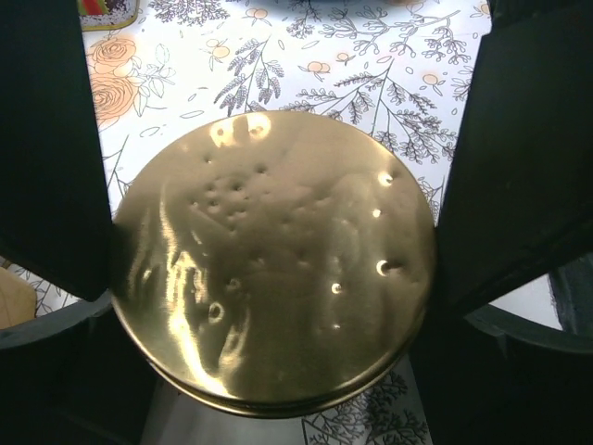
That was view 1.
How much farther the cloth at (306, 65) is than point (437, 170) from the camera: 1.5 inches.
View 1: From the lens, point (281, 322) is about 3.0 inches away.
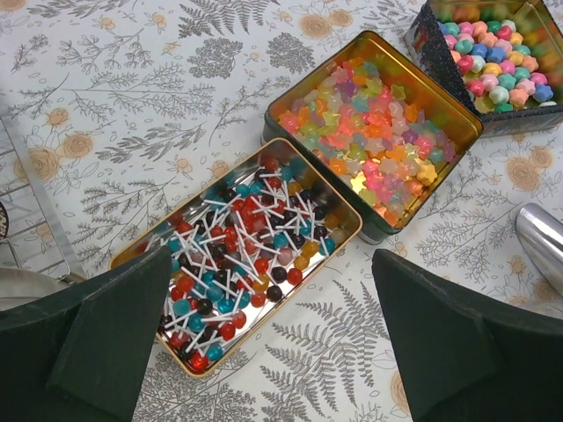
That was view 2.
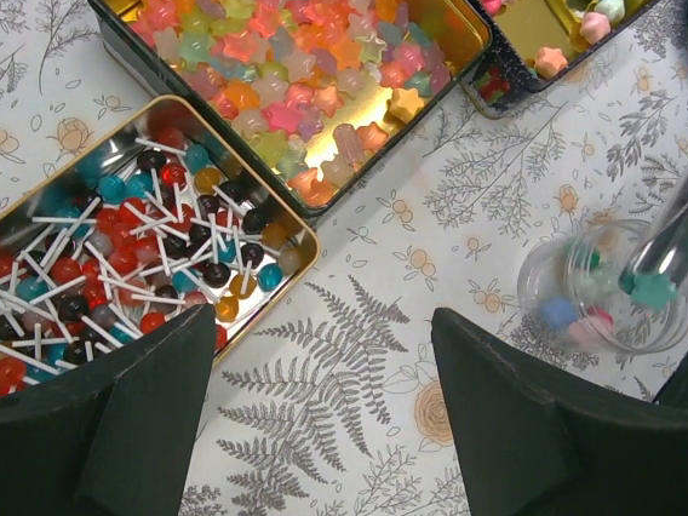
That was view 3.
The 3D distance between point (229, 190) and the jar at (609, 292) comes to 9.3 inches.
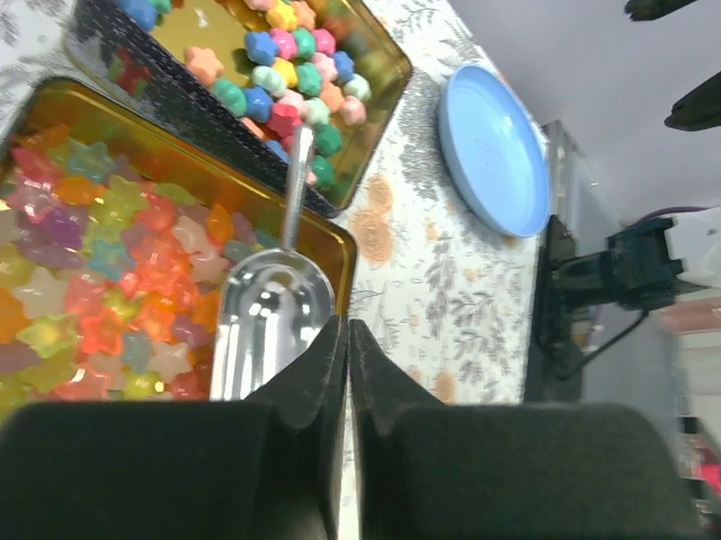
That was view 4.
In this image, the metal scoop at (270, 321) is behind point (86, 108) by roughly 1.6 inches.
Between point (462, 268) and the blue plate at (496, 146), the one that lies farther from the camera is the blue plate at (496, 146).
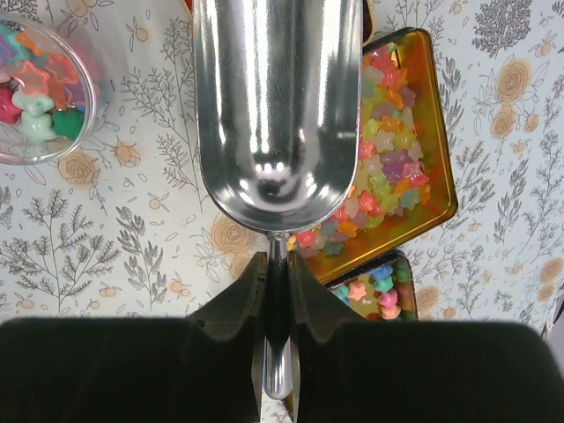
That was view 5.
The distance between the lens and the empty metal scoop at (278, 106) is 4.7 inches.
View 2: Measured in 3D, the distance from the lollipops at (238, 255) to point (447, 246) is 8.8 inches.
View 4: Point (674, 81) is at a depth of 23.2 inches.
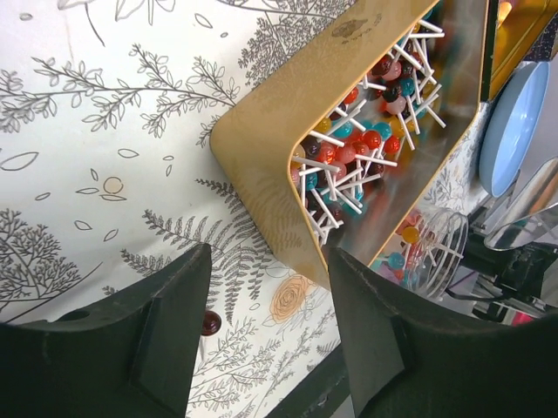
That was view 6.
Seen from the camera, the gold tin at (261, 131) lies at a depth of 5.5 inches.
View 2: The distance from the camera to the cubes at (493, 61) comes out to 17.6 inches.
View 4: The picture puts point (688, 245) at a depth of 16.2 inches.
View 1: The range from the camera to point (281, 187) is 3.6 inches.
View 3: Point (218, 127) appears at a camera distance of 9.4 inches.
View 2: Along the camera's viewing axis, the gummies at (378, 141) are 14.7 inches out.
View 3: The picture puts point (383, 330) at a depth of 11.8 inches.
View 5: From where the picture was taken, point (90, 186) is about 11.0 inches away.
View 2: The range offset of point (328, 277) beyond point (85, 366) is 9.9 inches.
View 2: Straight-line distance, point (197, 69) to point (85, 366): 14.6 inches.
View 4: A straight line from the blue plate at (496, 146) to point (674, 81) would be 11.6 inches long.
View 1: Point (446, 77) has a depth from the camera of 8.6 inches.
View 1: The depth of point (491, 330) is 3.1 inches.
